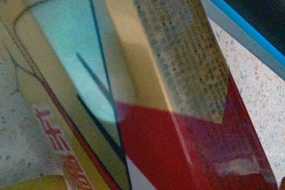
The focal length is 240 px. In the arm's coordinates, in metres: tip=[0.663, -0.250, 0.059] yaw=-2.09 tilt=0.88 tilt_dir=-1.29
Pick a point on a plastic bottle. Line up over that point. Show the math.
Plastic bottle: pixel (174, 139)
Spot straight below the gripper: (171, 189)
Offset right in the image ≈ -0.021 m
Offset up in the image ≈ 0.020 m
Image right, in the arm's axes = (cos(yaw), sin(yaw)) = (cos(-2.09), sin(-2.09)) = (-0.496, -0.868)
Image up, in the arm's axes = (-sin(yaw), cos(yaw)) = (0.868, -0.496)
Move = offset right · image right + offset up · image up = -0.021 · (-0.496, -0.868) + 0.020 · (0.868, -0.496) = (0.028, 0.008) m
Goal = tip + move = (0.663, -0.250) + (0.028, 0.008) = (0.691, -0.242) m
Distance to move = √(0.028² + 0.008²) = 0.029 m
Lined up already (within 0.02 m)? 0.029 ≥ 0.02, so no
